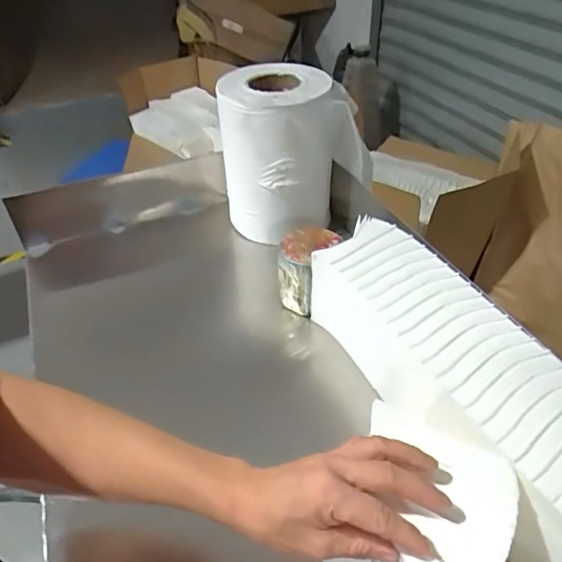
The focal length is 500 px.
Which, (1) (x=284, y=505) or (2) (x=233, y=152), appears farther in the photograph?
(2) (x=233, y=152)

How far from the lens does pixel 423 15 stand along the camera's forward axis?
2.181 m

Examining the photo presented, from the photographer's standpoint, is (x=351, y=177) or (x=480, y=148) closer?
(x=351, y=177)

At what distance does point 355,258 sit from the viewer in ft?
1.966

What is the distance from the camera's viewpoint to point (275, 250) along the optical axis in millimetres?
816

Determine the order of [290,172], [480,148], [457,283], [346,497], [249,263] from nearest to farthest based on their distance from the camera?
[346,497] → [457,283] → [290,172] → [249,263] → [480,148]

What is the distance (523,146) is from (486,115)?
1.637ft

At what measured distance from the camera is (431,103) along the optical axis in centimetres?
238.7

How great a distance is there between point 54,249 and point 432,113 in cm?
201.7

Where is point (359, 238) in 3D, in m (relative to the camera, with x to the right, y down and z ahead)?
(0.098, -0.053, 0.629)

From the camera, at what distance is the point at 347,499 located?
0.332 meters

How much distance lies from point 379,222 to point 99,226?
47.2 cm

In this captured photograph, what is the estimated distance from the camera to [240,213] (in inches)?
31.77

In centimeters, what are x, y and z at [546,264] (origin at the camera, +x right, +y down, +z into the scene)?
(85.2, -5.4, 161.3)

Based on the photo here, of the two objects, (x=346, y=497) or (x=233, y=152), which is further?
(x=233, y=152)

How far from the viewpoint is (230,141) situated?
0.729 meters

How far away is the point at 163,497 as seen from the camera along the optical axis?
37.0cm

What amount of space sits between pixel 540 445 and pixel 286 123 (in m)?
0.483

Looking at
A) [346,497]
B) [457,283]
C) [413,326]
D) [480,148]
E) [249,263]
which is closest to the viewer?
[346,497]

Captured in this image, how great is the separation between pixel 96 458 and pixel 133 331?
551 millimetres

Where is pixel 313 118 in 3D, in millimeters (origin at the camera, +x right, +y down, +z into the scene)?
(44, -222, 689)

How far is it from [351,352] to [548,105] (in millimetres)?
1775

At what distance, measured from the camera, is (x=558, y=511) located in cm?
36.5
